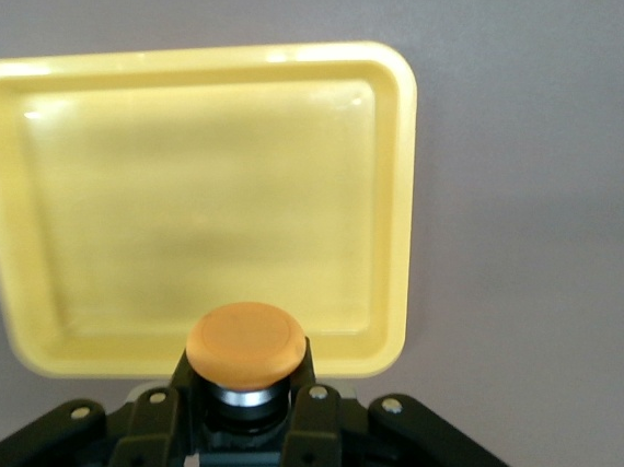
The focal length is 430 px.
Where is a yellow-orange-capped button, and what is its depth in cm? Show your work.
Pixel: (245, 345)
Opposite edges: (186, 346), (304, 346)
Span in pixels = 304 - 186 = 118 px
Actual span ≈ 3.7 cm
Distance = focal length · actual span / span in pixels = 430 · 3.7 / 118 = 13.5 cm
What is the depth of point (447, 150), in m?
0.321
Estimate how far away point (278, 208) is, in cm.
34.0
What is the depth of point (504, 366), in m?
0.368
